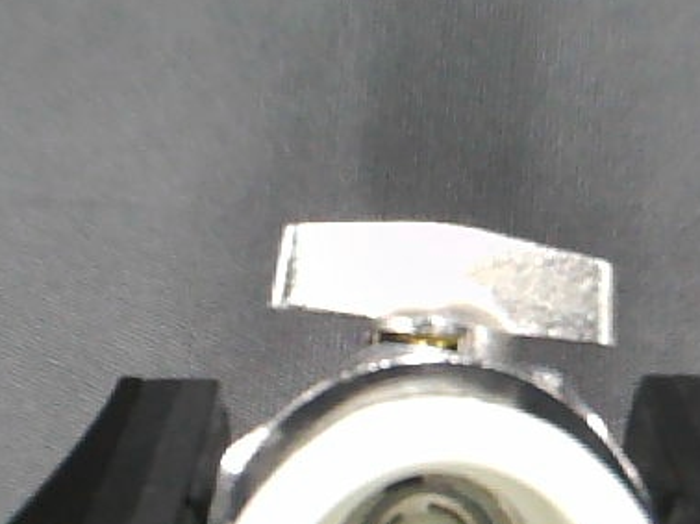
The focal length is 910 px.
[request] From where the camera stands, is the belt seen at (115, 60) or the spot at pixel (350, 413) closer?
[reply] That's the spot at pixel (350, 413).
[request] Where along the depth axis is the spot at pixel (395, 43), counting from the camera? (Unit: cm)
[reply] Roughly 32cm from the viewpoint.
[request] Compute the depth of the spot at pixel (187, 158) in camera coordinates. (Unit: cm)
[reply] The spot at pixel (187, 158) sits about 32cm away.
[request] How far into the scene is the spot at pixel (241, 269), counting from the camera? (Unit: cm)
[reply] I'd estimate 31cm.
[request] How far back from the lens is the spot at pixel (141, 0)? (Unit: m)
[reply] Approximately 0.33m.
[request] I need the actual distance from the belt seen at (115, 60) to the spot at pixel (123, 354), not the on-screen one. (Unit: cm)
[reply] ~10cm
